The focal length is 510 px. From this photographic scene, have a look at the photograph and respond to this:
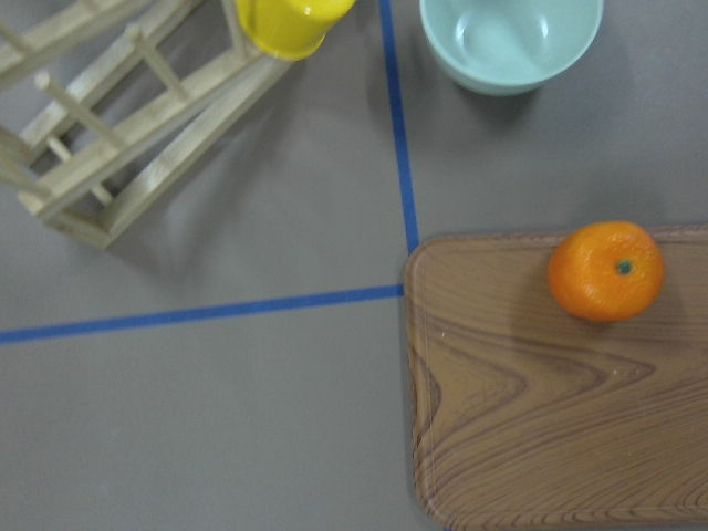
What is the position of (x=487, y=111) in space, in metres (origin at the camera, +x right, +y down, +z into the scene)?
(0.111, -0.132, 0.432)

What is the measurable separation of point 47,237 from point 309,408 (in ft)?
0.867

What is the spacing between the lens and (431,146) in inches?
16.92

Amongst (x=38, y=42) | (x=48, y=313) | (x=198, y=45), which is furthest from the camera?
(x=198, y=45)

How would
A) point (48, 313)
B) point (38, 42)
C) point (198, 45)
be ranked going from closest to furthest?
point (38, 42), point (48, 313), point (198, 45)

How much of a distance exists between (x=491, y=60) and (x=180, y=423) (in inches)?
15.37

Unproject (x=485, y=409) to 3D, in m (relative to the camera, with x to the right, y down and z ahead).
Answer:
(0.098, 0.106, 0.387)

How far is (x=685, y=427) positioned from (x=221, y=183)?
407 mm

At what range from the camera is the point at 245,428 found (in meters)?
0.402

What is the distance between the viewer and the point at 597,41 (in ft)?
1.430

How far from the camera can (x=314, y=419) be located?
1.313 feet

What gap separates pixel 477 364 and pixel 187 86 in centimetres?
29.9

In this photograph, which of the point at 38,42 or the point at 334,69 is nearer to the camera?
the point at 38,42

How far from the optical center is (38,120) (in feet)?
1.420

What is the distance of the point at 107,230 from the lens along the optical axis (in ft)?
1.358

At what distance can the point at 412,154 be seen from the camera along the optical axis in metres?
0.430

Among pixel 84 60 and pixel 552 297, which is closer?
pixel 552 297

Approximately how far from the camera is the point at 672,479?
1.226 feet

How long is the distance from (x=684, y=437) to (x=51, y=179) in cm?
48.1

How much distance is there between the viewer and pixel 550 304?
15.63 inches

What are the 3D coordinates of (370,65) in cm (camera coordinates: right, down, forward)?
(1.3, -17.5, 44.3)

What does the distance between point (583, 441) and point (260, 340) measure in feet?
0.842

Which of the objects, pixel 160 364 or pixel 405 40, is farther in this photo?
pixel 405 40
